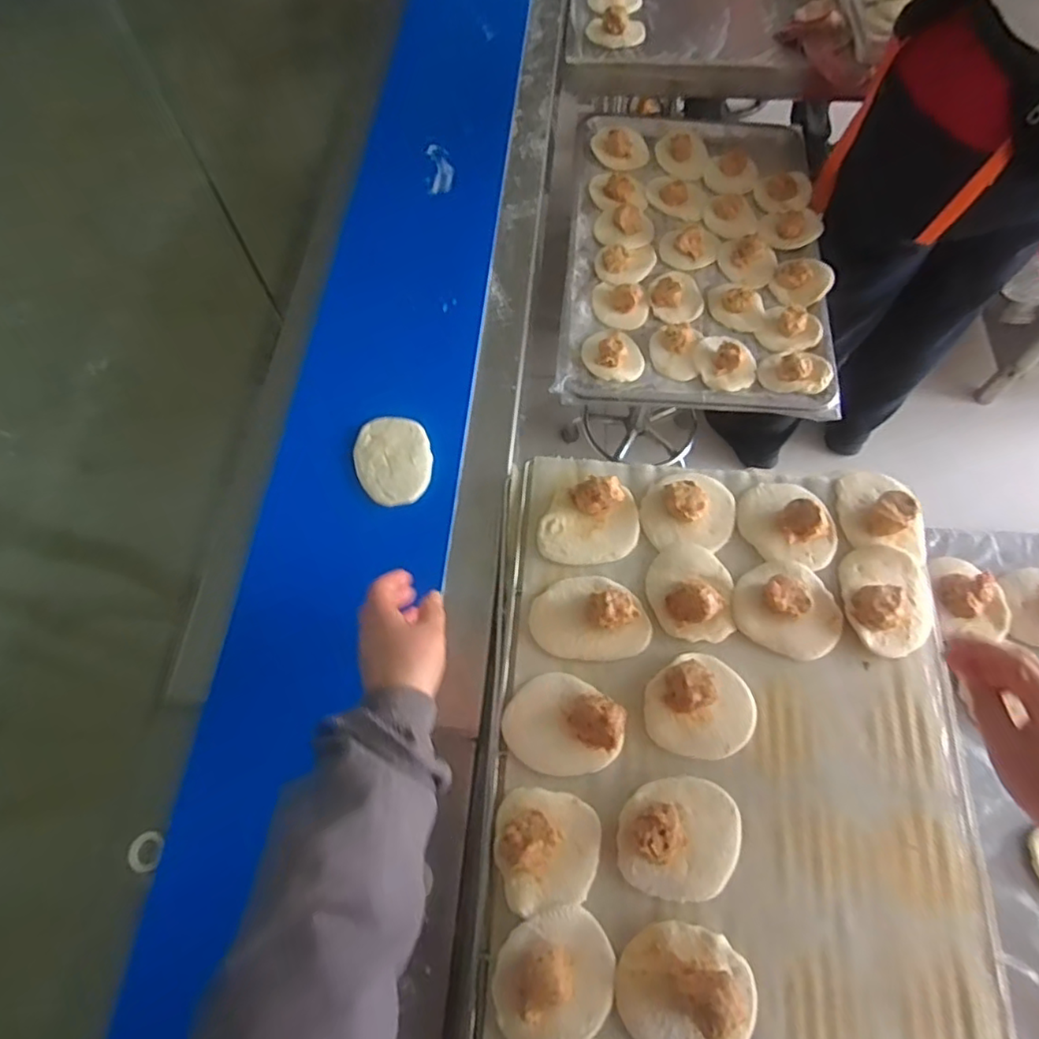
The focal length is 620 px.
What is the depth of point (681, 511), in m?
0.602
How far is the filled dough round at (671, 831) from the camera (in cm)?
49.9
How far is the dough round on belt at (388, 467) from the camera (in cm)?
67.0
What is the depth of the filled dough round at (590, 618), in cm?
57.6
